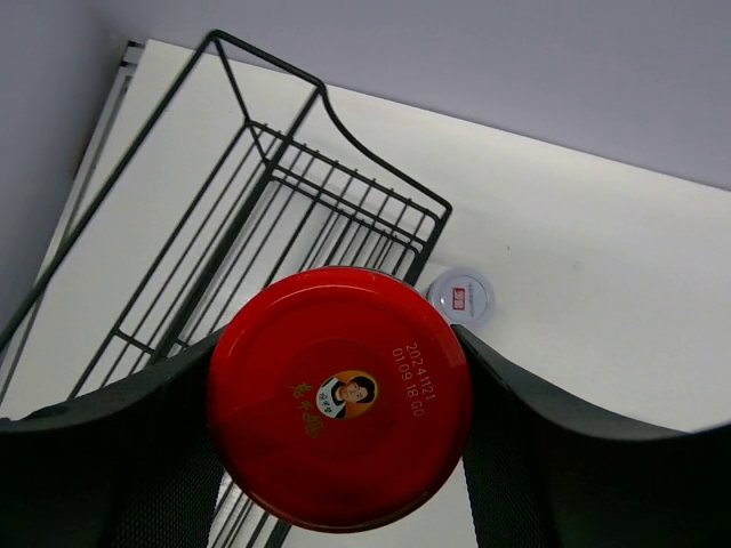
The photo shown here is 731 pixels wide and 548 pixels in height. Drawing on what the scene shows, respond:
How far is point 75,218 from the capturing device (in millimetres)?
515

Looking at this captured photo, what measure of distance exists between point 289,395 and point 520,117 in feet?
1.652

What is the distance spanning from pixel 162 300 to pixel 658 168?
60.4 centimetres

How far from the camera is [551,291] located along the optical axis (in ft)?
1.687

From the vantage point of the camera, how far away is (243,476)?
106 mm

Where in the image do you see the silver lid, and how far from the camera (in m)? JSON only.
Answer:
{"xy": [460, 297], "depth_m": 0.413}

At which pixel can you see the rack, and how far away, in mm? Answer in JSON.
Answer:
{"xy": [286, 206], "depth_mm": 517}

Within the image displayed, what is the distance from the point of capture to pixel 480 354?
0.112m

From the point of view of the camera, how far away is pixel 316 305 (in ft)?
0.342

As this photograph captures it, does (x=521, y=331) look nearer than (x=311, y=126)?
Yes

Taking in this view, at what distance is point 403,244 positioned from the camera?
51.5cm

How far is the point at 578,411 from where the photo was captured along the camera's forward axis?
78 mm

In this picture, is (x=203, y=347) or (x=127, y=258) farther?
(x=127, y=258)

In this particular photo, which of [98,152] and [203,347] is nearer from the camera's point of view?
[203,347]

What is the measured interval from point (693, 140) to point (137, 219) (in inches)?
24.44

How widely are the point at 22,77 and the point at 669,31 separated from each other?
605 mm

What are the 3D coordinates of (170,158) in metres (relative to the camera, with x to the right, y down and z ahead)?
(-0.227, -0.140, 0.524)

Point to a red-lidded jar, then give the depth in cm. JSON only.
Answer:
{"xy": [339, 397], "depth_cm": 10.6}

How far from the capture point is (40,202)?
513 mm

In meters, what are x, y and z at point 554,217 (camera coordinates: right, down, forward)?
(0.228, -0.071, 0.532)
